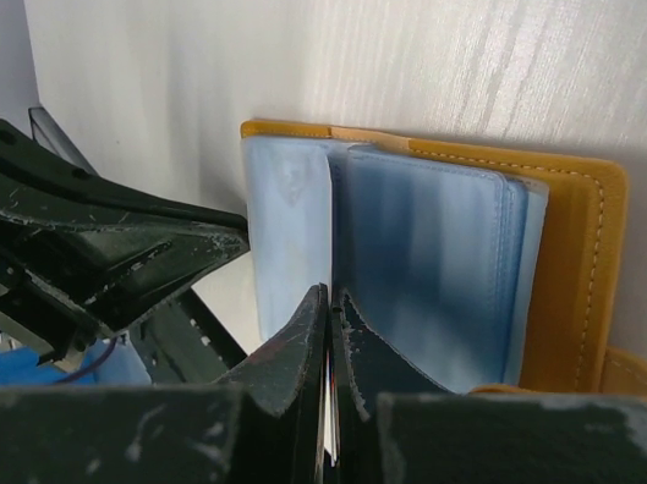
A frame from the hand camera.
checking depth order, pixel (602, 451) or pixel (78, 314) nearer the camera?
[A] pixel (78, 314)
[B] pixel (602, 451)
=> [B] pixel (602, 451)
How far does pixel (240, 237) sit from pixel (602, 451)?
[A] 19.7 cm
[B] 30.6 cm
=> [A] 19.7 cm
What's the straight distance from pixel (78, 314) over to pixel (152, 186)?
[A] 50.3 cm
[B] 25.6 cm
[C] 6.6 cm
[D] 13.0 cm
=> [D] 13.0 cm
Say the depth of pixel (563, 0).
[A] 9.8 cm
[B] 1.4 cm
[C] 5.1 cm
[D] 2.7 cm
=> [A] 9.8 cm
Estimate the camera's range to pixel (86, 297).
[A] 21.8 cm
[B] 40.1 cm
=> [A] 21.8 cm
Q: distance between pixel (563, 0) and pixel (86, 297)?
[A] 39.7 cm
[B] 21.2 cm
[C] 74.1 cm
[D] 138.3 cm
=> [B] 21.2 cm
